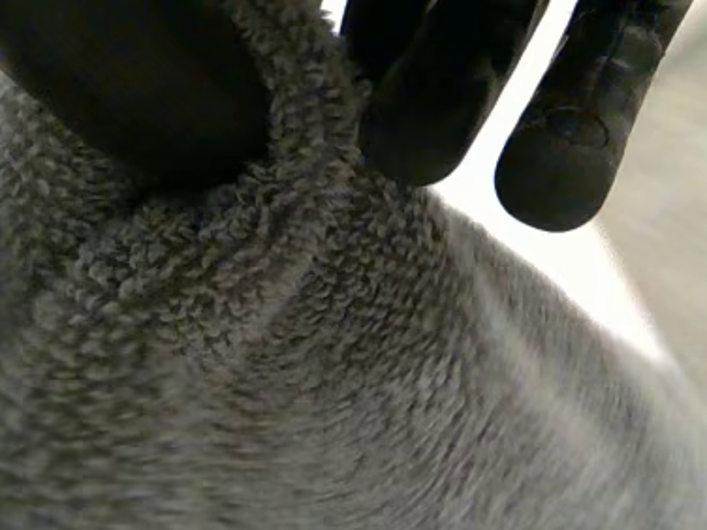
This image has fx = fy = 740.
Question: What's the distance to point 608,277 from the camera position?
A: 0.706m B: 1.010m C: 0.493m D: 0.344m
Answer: A: 0.706m

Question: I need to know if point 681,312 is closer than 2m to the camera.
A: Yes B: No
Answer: A: Yes

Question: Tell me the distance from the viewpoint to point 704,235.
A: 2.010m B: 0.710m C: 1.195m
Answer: B: 0.710m

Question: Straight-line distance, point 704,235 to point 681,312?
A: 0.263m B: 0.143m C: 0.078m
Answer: C: 0.078m

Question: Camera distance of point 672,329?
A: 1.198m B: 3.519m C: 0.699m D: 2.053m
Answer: C: 0.699m

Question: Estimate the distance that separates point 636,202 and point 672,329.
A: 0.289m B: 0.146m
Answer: B: 0.146m

